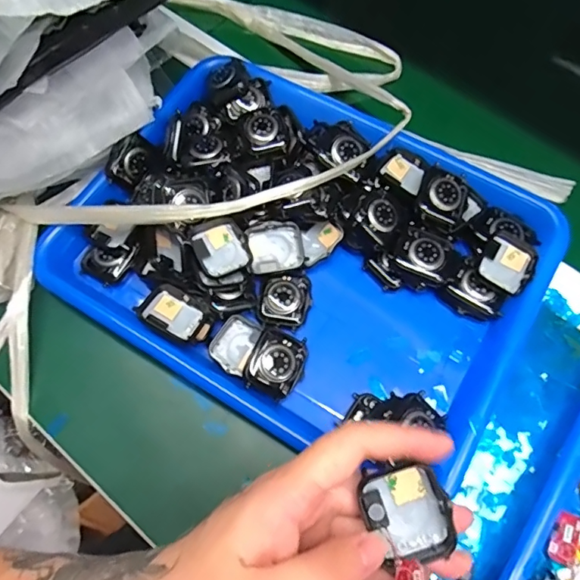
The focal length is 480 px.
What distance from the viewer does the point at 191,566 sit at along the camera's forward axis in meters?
0.192

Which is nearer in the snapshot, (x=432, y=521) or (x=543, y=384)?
(x=432, y=521)

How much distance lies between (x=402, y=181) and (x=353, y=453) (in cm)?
23.5

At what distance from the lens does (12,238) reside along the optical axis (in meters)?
0.357

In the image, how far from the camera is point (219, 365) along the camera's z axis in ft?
1.093

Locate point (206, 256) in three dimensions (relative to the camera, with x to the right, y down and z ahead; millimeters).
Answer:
(-60, -24, 343)

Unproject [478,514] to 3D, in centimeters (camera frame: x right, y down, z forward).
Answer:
(12.2, 14.5, 31.2)

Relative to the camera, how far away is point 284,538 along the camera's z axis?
19.9 cm

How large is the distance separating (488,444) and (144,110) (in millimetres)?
346

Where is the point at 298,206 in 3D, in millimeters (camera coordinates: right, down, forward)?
(6, -61, 350)

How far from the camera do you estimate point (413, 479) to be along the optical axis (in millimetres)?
225

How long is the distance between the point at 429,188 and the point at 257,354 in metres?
0.173

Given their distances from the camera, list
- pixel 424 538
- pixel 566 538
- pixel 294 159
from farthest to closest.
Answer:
1. pixel 294 159
2. pixel 566 538
3. pixel 424 538

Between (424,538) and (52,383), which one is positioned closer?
(424,538)

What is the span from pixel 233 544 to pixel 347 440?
0.062 meters

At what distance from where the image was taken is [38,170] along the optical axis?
0.342 meters

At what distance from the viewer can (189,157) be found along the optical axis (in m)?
0.371

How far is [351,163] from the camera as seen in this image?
0.358 meters

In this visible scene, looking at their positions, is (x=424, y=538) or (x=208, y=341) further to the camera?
(x=208, y=341)

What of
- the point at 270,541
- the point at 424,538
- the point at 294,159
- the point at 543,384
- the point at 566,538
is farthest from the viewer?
the point at 294,159

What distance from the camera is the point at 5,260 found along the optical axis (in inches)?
13.62

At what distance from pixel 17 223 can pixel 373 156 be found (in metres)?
0.275

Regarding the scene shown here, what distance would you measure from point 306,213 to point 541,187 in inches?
7.90
